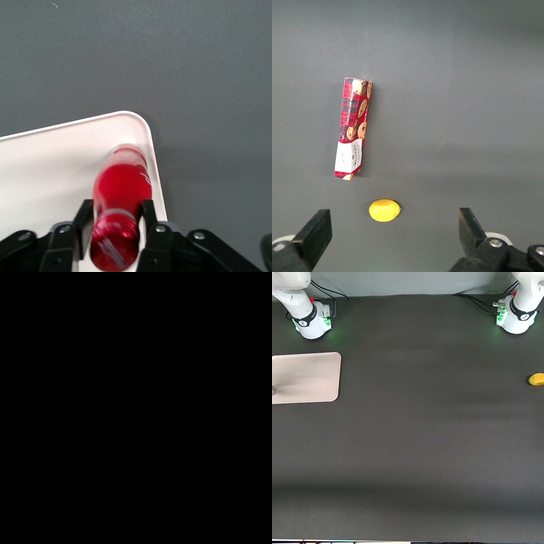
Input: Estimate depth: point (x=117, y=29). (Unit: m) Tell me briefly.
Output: The depth of point (x=117, y=29) is 0.26m.
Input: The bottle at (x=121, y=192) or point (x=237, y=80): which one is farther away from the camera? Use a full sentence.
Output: Of the pair the bottle at (x=121, y=192) and point (x=237, y=80), the one farther out is point (x=237, y=80).
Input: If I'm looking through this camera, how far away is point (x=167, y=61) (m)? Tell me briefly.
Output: The distance from the camera to point (x=167, y=61) is 0.27m.
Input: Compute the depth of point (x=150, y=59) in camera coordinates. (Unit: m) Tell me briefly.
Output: The image puts point (x=150, y=59) at a depth of 0.27m.
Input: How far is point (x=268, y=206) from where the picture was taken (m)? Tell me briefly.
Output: Point (x=268, y=206) lies at roughly 0.33m from the camera.
